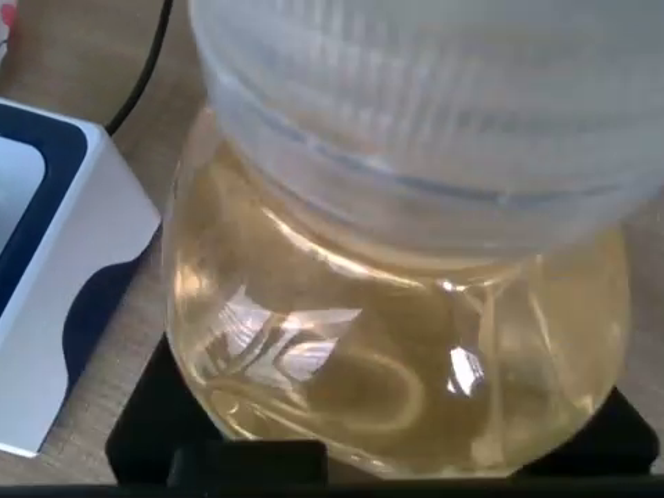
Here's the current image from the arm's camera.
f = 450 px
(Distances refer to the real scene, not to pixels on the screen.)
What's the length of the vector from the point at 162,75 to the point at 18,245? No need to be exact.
Around 15 centimeters.

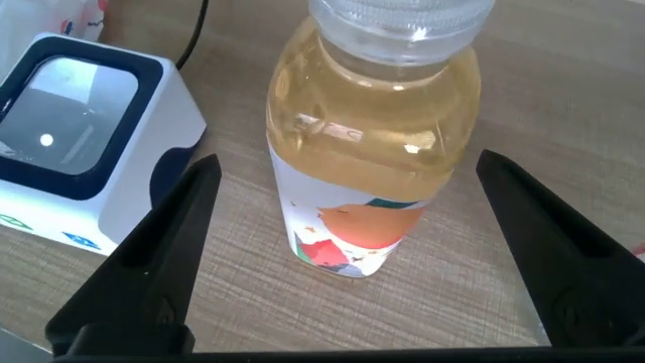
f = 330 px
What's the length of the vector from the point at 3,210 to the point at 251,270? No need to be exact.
Around 14 centimeters.

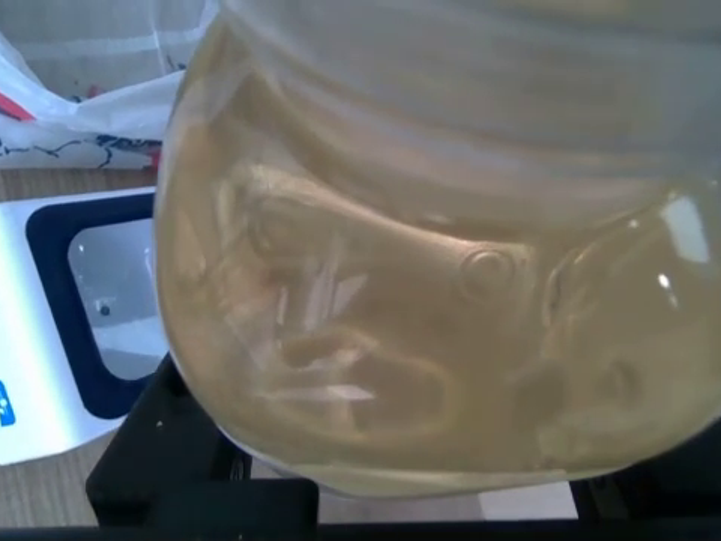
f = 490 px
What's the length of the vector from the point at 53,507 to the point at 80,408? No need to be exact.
Around 7 centimeters.

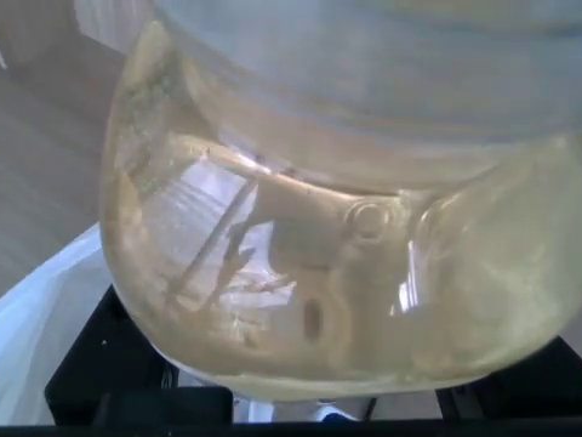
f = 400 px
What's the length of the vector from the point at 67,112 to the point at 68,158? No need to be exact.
Around 9 centimeters.

